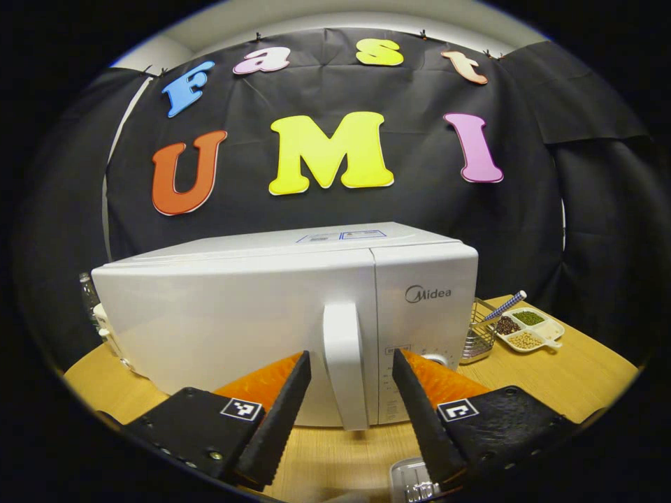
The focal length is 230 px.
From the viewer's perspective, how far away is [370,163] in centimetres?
58.1

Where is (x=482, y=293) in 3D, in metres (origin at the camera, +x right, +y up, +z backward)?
(0.457, -0.148, -0.578)

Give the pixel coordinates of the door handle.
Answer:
(344, 363)

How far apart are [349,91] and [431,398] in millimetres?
820

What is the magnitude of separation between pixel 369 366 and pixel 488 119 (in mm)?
888

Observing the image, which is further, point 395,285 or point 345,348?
point 395,285

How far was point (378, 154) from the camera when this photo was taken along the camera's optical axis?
0.58m

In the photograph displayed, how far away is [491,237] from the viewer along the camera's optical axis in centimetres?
56.4

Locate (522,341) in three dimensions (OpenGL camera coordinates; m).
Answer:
(0.315, -0.177, -0.250)

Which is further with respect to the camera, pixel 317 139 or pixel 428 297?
pixel 317 139

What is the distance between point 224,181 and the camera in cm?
57.0

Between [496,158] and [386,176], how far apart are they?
0.40 meters

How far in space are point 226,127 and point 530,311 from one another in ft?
3.27

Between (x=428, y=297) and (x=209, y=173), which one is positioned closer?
(x=428, y=297)

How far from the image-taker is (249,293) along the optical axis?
5.67 inches

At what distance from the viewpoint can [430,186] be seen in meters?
0.57

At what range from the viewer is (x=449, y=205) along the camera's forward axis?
572mm

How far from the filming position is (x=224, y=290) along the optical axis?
0.476ft
